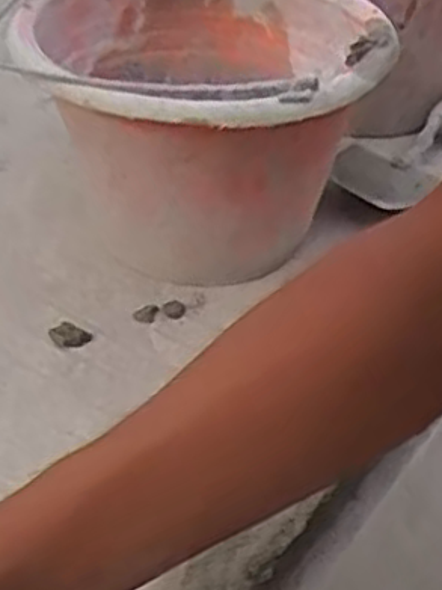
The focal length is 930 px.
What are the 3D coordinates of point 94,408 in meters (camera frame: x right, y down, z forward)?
(-0.075, 0.068, 0.562)

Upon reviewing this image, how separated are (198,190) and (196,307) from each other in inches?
3.65

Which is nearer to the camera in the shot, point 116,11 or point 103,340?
point 103,340

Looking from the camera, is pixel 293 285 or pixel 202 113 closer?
pixel 293 285

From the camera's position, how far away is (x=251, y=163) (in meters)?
0.588

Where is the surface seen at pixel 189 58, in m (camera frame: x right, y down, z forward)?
(-0.024, -0.185, 0.748)

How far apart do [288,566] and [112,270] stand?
0.902 feet

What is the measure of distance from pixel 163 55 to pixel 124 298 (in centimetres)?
20.9

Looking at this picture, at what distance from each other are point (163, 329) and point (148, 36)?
241mm

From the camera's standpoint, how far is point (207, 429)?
331 mm

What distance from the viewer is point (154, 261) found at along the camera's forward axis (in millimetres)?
658

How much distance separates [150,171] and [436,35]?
1.120 feet

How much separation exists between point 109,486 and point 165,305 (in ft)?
1.068

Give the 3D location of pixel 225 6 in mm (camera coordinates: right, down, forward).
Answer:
(5, -221, 732)

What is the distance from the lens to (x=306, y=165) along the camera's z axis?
2.038 ft

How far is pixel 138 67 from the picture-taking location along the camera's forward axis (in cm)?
73.3

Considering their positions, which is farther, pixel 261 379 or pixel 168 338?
pixel 168 338

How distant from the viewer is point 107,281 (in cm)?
67.3

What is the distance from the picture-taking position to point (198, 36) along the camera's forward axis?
74.3 cm

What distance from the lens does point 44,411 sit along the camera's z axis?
1.825ft

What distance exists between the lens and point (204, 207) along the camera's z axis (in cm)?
60.2

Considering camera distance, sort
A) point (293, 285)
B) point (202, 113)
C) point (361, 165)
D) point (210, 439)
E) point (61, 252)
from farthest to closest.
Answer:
1. point (361, 165)
2. point (61, 252)
3. point (202, 113)
4. point (293, 285)
5. point (210, 439)

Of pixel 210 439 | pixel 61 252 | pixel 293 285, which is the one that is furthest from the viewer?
pixel 61 252
